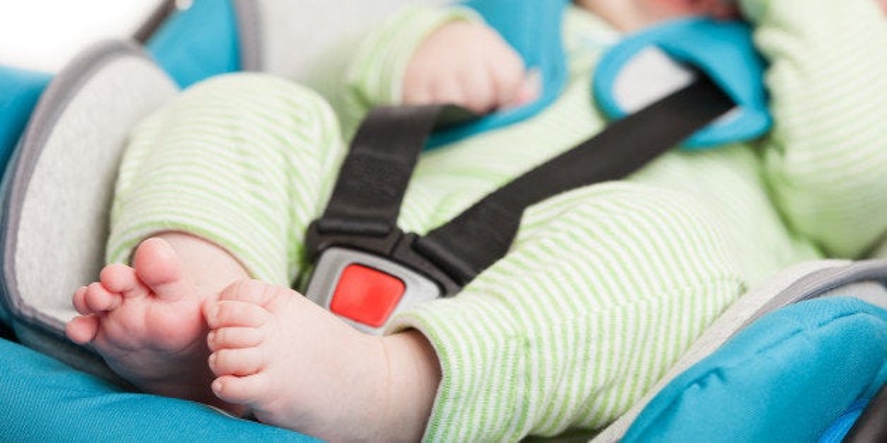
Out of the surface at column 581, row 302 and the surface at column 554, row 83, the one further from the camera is the surface at column 554, row 83.
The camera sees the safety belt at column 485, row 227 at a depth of 726mm.
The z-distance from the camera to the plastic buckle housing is 710mm.
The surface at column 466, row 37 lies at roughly 861mm from the camera.
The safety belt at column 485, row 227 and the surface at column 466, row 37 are 167mm apart.
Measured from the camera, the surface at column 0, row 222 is 680mm away.
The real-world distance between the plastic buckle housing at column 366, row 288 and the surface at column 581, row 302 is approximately 101mm.
